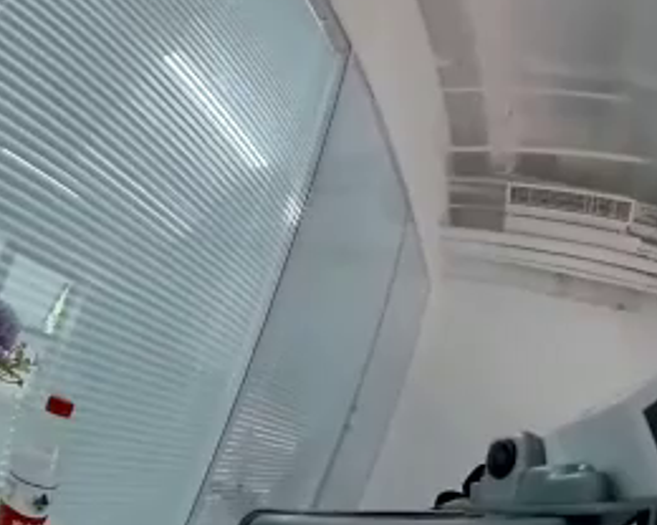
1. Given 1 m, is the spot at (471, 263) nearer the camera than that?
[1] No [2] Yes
[1] No
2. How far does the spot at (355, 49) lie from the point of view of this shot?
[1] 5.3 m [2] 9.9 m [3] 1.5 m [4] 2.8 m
[3] 1.5 m
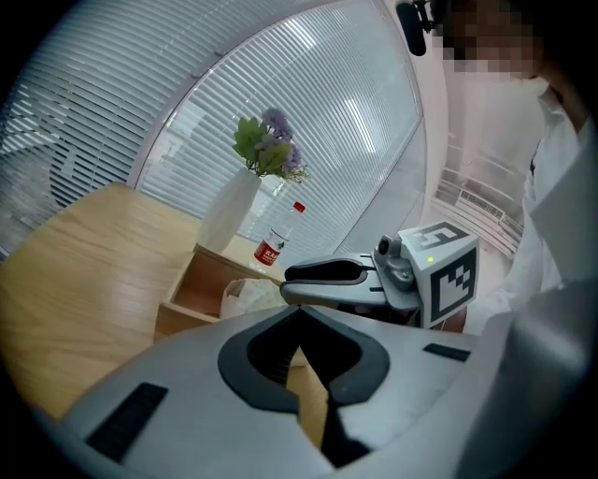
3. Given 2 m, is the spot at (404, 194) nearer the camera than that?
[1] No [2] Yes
[2] Yes
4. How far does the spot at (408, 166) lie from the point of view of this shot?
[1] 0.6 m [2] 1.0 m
[2] 1.0 m
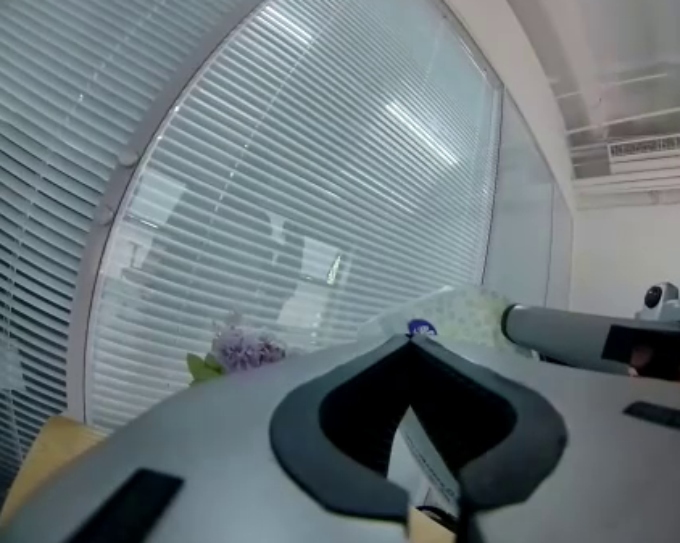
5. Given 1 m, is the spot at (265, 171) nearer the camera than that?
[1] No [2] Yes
[2] Yes
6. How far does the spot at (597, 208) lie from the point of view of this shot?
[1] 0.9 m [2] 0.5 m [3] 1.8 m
[3] 1.8 m
